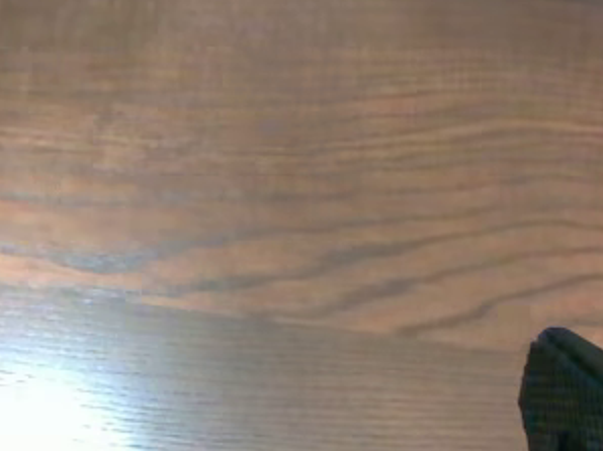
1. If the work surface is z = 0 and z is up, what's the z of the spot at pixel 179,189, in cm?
It's 0.0 cm up.
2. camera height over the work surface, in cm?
It's 36.3 cm up.
